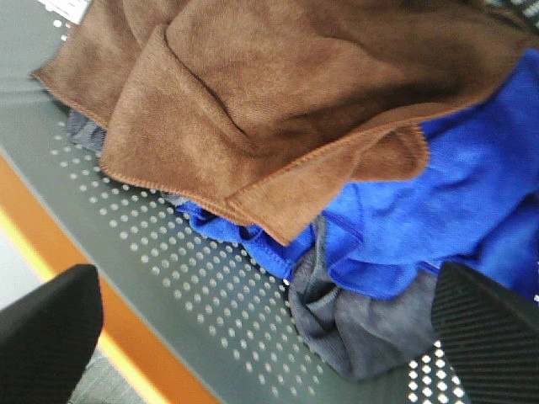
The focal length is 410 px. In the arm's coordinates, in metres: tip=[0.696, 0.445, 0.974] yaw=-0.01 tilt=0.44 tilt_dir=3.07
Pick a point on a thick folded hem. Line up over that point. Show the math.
Thick folded hem: at (354, 151)
Where the gripper would land: (373, 160)
Error right in the image ≈ -0.007 m
Error up in the image ≈ 0.011 m
Image right, in the arm's axes = (cos(yaw), sin(yaw)) = (cos(-0.01), sin(-0.01)) = (1.000, -0.010)
Image up, in the arm's axes = (-sin(yaw), cos(yaw)) = (0.010, 1.000)
Move = error right · image right + error up · image up = -0.007 · (1.000, -0.010) + 0.011 · (0.010, 1.000) = (-0.007, 0.011) m
New position = tip + move = (0.696, 0.445) + (-0.007, 0.011) = (0.689, 0.456) m
Distance to move = √((-0.007)² + 0.011²) = 0.013 m
Lined up to begin with (within 0.02 m)? 0.013 < 0.02, so yes
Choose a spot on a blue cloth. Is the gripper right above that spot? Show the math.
Blue cloth: at (472, 185)
Where the gripper would land: (373, 160)
Error right in the image ≈ 0.056 m
Error up in the image ≈ -0.008 m
Image right, in the arm's axes = (cos(yaw), sin(yaw)) = (cos(-0.01), sin(-0.01)) = (1.000, -0.010)
Image up, in the arm's axes = (-sin(yaw), cos(yaw)) = (0.010, 1.000)
Move = error right · image right + error up · image up = 0.056 · (1.000, -0.010) + (-0.008) · (0.010, 1.000) = (0.056, -0.009) m
New position = tip + move = (0.696, 0.445) + (0.056, -0.009) = (0.752, 0.436) m
Distance to move = √(0.056² + (-0.009)²) = 0.057 m
Lined up (within 0.02 m)? 0.057 ≥ 0.02, so no
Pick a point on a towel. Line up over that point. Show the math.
Towel: at (278, 92)
Where the gripper would land: (373, 160)
Error right in the image ≈ -0.055 m
Error up in the image ≈ 0.040 m
Image right, in the arm's axes = (cos(yaw), sin(yaw)) = (cos(-0.01), sin(-0.01)) = (1.000, -0.010)
Image up, in the arm's axes = (-sin(yaw), cos(yaw)) = (0.010, 1.000)
Move = error right · image right + error up · image up = -0.055 · (1.000, -0.010) + 0.040 · (0.010, 1.000) = (-0.055, 0.041) m
New position = tip + move = (0.696, 0.445) + (-0.055, 0.041) = (0.641, 0.486) m
Distance to move = √((-0.055)² + 0.041²) = 0.069 m
Lined up to begin with (within 0.02 m)? 0.069 ≥ 0.02, so no
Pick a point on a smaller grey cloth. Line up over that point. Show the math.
Smaller grey cloth: at (354, 328)
Where the gripper would land: (373, 160)
Error right in the image ≈ 0.001 m
Error up in the image ≈ -0.119 m
Image right, in the arm's axes = (cos(yaw), sin(yaw)) = (cos(-0.01), sin(-0.01)) = (1.000, -0.010)
Image up, in the arm's axes = (-sin(yaw), cos(yaw)) = (0.010, 1.000)
Move = error right · image right + error up · image up = 0.001 · (1.000, -0.010) + (-0.119) · (0.010, 1.000) = (0.000, -0.119) m
New position = tip + move = (0.696, 0.445) + (0.000, -0.119) = (0.696, 0.326) m
Distance to move = √(0.000² + (-0.119)²) = 0.119 m
Lined up to begin with (within 0.02 m)? 0.119 ≥ 0.02, so no
